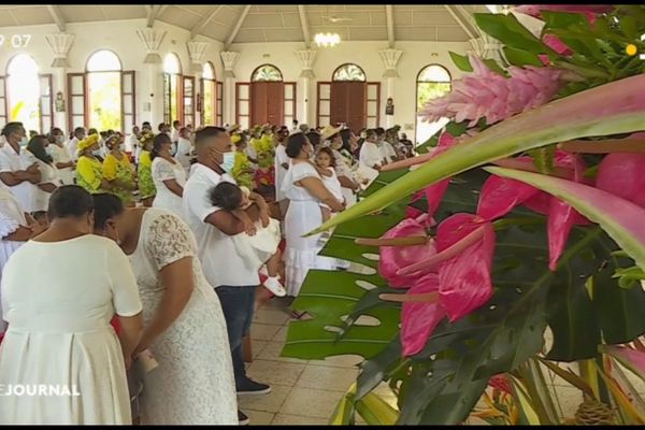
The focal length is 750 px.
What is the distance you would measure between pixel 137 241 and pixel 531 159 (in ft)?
8.04

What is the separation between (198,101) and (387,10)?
17.7 ft

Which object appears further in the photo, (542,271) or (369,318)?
(369,318)

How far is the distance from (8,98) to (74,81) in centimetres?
203

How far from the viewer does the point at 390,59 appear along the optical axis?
2036 cm

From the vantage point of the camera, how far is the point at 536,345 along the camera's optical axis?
19.9 inches

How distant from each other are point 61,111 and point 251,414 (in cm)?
1528

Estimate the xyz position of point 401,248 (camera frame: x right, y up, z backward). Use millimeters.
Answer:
(61, -26, -586)

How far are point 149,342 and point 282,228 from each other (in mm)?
4480

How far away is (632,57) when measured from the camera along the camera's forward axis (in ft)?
1.57

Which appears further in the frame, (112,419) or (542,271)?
(112,419)

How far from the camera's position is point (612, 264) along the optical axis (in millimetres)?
561

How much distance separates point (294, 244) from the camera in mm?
5867

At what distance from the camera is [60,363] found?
8.00 feet

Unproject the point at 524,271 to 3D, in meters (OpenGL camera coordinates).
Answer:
(0.15, -0.04, -0.56)

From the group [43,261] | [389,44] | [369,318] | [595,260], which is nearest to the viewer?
[595,260]

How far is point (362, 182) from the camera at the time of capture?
27.7 feet

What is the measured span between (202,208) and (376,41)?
17.3 m

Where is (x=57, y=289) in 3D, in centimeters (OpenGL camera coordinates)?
(-84, -24, -239)

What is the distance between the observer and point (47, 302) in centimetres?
241

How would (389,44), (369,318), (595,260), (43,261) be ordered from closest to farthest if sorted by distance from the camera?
1. (595,260)
2. (369,318)
3. (43,261)
4. (389,44)

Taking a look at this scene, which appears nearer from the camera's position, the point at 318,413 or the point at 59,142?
the point at 318,413

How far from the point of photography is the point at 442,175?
0.34 m
